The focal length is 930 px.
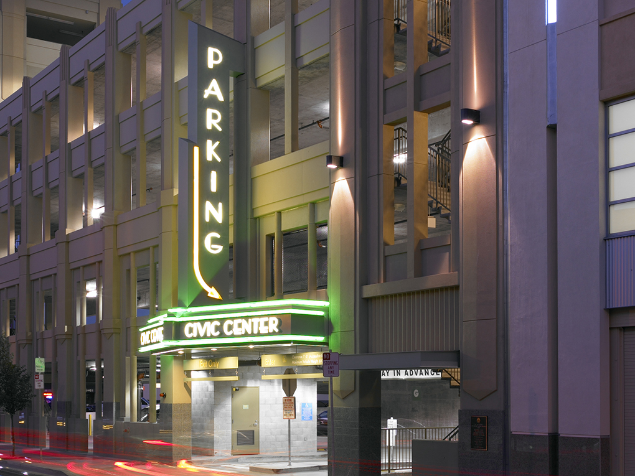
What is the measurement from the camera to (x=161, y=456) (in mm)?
33456

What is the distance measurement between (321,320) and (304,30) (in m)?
9.18

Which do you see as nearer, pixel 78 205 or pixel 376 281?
pixel 376 281

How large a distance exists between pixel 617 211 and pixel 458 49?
6.55 metres

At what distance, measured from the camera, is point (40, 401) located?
150 ft

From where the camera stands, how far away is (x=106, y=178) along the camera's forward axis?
40.1 meters

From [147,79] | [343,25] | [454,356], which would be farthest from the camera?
[147,79]

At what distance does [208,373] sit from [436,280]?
1248 cm

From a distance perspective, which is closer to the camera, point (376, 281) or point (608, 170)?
point (608, 170)

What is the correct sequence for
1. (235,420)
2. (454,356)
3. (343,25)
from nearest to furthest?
(454,356) < (343,25) < (235,420)

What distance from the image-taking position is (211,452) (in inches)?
1296

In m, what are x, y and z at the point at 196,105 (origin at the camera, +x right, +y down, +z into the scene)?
(-3.86, -4.23, 29.88)

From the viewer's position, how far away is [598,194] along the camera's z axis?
61.5 feet

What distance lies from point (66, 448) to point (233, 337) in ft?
52.5

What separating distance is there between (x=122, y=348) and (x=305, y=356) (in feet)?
42.8

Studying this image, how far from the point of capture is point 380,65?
25761mm

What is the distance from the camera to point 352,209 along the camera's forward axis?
85.2 ft

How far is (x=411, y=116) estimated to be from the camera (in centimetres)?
2429

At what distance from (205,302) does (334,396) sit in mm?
5186

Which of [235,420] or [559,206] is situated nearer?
[559,206]

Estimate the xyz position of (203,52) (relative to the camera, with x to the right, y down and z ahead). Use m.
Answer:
(-3.69, -6.01, 30.31)

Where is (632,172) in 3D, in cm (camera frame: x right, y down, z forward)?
(633, -133, 1848)

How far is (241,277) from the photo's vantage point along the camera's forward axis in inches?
1206
